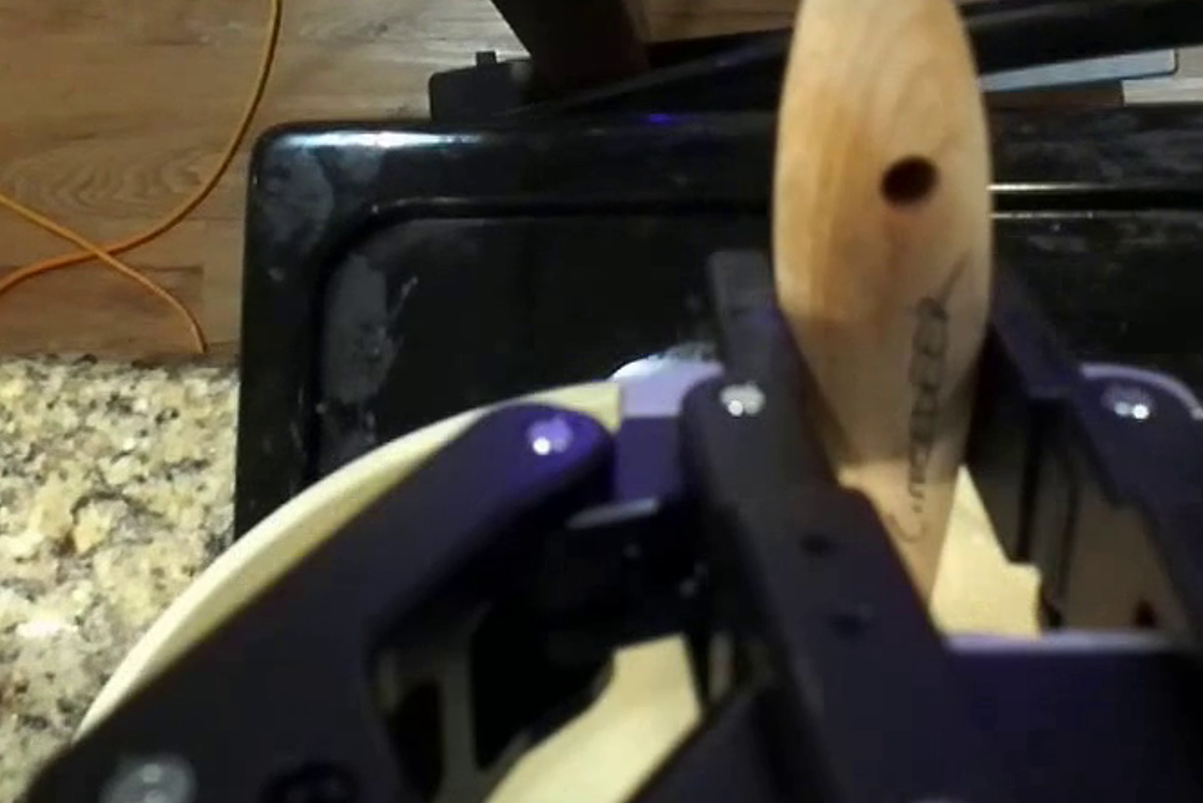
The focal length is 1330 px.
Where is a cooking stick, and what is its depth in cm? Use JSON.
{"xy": [879, 89], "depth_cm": 13.6}
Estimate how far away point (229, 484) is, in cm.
40.5
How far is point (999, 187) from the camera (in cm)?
33.8
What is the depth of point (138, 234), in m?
1.308
